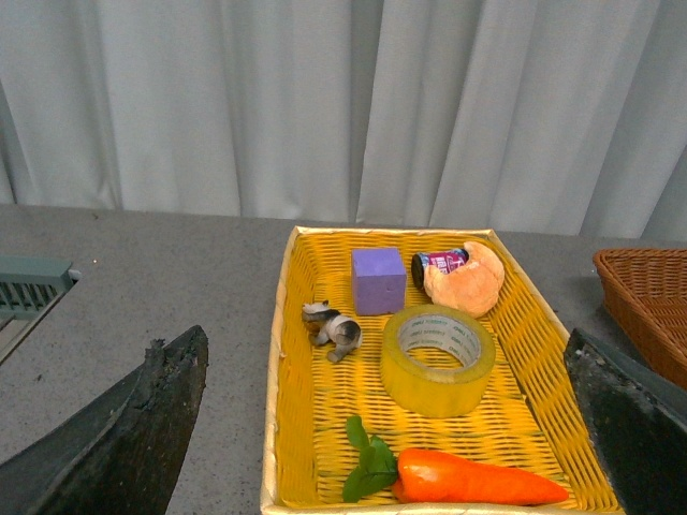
Operator: What depth would a depth sensor at the camera report for the spot at pixel x=269, y=190, in m? Reply in plain English.
Robot: The distance from the camera to the spot at pixel x=269, y=190 is 0.714 metres.
Operator: whether the spot at pixel x=381, y=26 is farther from the viewer than the spot at pixel x=275, y=356
Reply YES or NO.
Robot: YES
Operator: What depth would a depth sensor at the camera report for the spot at pixel x=41, y=134, in m? Reply in plain English.
Robot: Measured from the camera, the spot at pixel x=41, y=134 is 0.653 metres away.
Operator: how far away is the spot at pixel x=338, y=438 from the camera in this shot
Give it in m. Reply in plain English.
Robot: In this image, the depth of the spot at pixel x=338, y=438 is roughly 0.378 metres.
Operator: Estimate the distance from the camera to the spot at pixel x=670, y=99. Give it in m. Reply in plain English.
Robot: In this image, the depth of the spot at pixel x=670, y=99 is roughly 0.626 metres.
